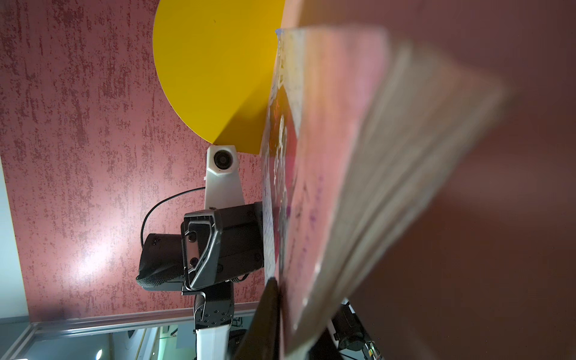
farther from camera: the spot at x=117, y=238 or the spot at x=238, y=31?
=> The spot at x=117, y=238
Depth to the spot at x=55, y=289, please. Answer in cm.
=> 59.6 centimetres
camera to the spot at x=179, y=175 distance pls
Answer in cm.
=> 59.8 centimetres
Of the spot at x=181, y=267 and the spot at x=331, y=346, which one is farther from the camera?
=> The spot at x=181, y=267
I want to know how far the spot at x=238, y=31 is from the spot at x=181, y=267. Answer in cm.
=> 27.9 centimetres
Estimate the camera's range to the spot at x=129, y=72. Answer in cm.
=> 49.4 centimetres
